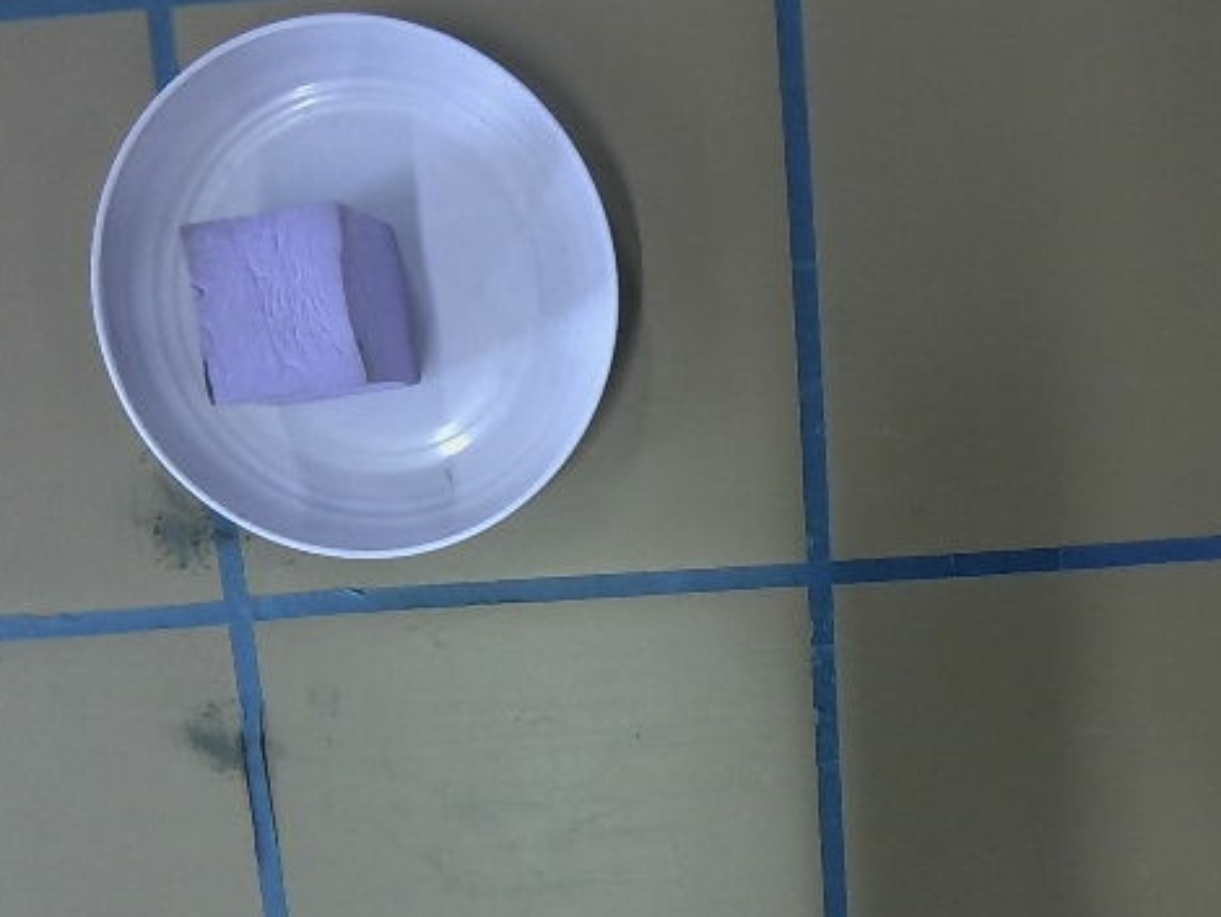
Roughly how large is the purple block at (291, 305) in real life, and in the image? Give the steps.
Actual span ≈ 7.5 cm
Opposite edges: (201, 321), (403, 287)
Span in the image = sqrt((403 - 201)^2 + (321 - 287)^2) = 205 px
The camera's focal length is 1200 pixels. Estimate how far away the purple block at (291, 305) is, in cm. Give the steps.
Distance = focal length * actual span / span in the image = 1200 * 7.5 / 205 = 43.9 cm
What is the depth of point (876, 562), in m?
0.49
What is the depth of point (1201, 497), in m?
0.48
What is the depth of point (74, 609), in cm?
49.9
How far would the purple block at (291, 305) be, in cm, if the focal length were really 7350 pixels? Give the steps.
Distance = focal length * actual span / span in the image = 7350 * 7.5 / 205 = 268.9 cm
